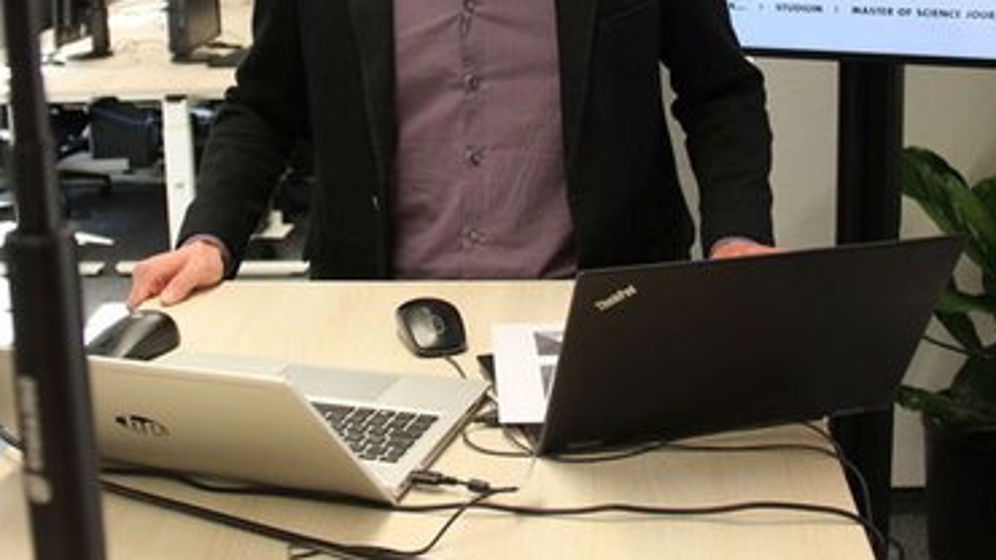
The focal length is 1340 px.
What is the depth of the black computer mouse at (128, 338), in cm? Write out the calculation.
Edges: (87, 344), (179, 343)
Actual span ≈ 10.1 cm
Span in pixels = √((179 − 87)² + (344 − 343)²) = 92 px
Distance from the camera = focal length × actual span / span in pixels = 1340 × 10.1 / 92 = 147.1 cm
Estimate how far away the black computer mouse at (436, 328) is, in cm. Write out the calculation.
Edges: (397, 328), (465, 328)
Actual span ≈ 8.0 cm
Span in pixels = 465 − 397 = 68 px
Distance from the camera = focal length × actual span / span in pixels = 1340 × 8.0 / 68 = 157.6 cm
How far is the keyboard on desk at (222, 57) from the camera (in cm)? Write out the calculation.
Edges: (196, 54), (245, 57)
Actual span ≈ 19.0 cm
Span in pixels = √((245 − 196)² + (57 − 54)²) = 49 px
Distance from the camera = focal length × actual span / span in pixels = 1340 × 19.0 / 49 = 519.6 cm
